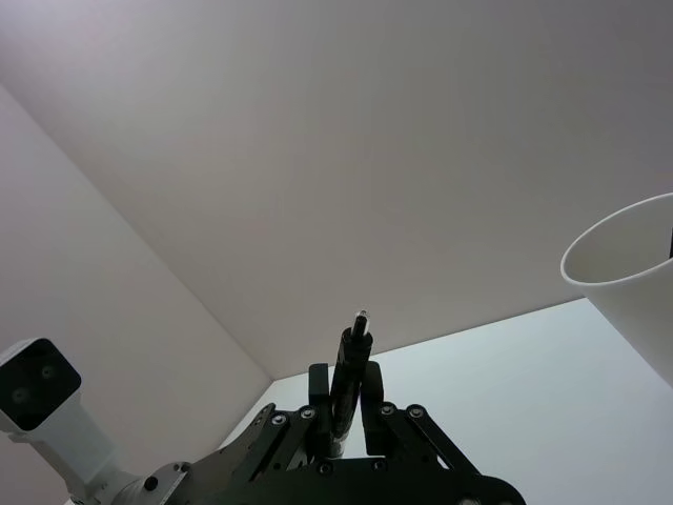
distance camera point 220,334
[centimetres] ~87.5 cm
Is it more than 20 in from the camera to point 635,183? no
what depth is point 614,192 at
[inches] ~13.6 in
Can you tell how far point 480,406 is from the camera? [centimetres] ~39.9 cm
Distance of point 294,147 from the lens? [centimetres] ~49.9 cm
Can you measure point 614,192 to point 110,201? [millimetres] ~848 mm
